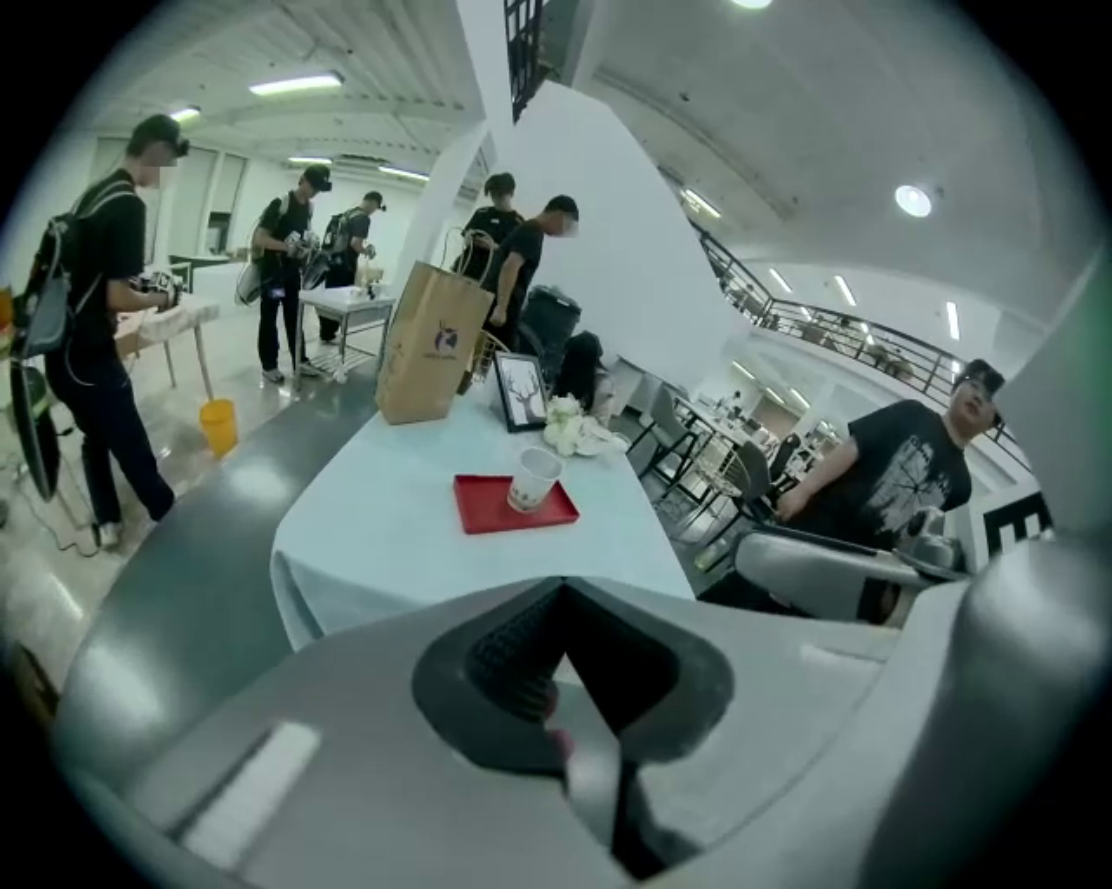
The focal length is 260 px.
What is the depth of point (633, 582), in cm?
37.3
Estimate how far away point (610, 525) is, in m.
0.47
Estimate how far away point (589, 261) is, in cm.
261.5
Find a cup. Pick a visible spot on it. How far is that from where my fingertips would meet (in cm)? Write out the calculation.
Where the fingertips would meet: at (576, 568), depth ≈ 11.0 cm
Cup: at (532, 480), depth ≈ 36.1 cm
Forward = object depth - fingertip depth = 36.1 - 11.0 = 25.1 cm
Right of the fingertips ≈ -4.4 cm
Down from the fingertips ≈ -0.8 cm
Distance = sqrt(forward^2 + right^2 + down^2) = sqrt(25.1^2 + (-4.4)^2 + (-0.8)^2) = 25.5 cm
